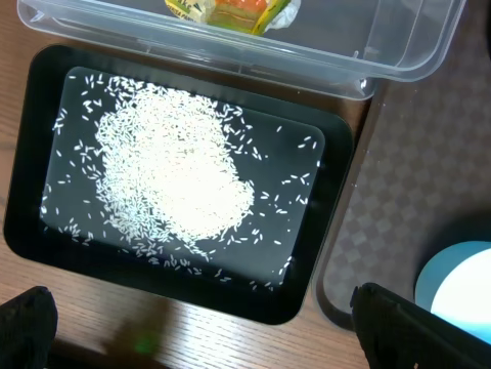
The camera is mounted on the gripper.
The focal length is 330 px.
Any idea how wide the black tray seen at <267, 305> is? Measure in cm. Format: JSON -> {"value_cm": 19.9}
Length of the black tray seen at <267, 305> (longest side)? Measure in cm. Format: JSON -> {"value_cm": 28.6}
